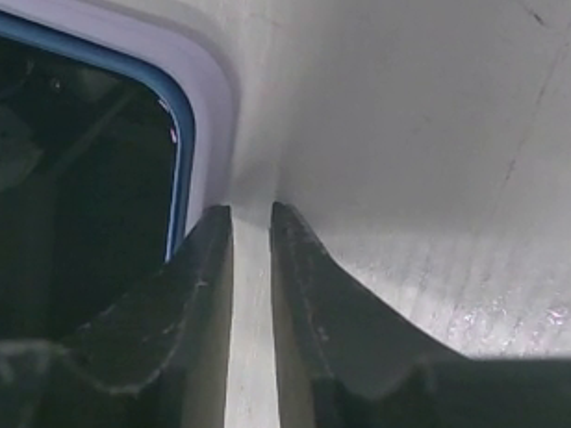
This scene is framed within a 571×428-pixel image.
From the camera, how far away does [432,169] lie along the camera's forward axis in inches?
5.46

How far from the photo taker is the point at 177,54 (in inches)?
5.37

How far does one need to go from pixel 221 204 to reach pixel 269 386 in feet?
0.169

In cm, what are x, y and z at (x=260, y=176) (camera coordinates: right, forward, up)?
(-0.6, 15.2, 0.8)

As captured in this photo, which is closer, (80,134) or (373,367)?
(373,367)

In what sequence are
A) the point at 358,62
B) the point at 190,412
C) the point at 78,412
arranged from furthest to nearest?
the point at 358,62
the point at 190,412
the point at 78,412

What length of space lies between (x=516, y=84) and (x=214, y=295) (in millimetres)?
66

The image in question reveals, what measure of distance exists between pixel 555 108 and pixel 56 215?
0.343 feet

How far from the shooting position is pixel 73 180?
0.150 m

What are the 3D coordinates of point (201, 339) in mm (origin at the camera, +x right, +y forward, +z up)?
(-10, 84, -14)

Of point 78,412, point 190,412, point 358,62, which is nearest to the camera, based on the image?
point 78,412

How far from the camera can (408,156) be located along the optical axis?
0.139 metres

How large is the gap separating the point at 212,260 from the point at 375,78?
0.049 meters

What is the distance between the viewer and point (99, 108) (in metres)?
0.139

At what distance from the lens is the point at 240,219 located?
6.27 inches

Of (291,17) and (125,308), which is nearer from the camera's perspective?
(125,308)

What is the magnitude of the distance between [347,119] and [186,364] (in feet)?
0.256

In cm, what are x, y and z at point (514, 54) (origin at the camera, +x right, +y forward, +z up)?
(4.0, 12.3, 2.8)

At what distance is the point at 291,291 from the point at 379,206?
52 mm

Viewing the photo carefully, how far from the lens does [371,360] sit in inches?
2.91

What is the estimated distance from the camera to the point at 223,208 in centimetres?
14.3

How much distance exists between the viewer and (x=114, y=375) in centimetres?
6.8

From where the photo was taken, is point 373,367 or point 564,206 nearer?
point 373,367
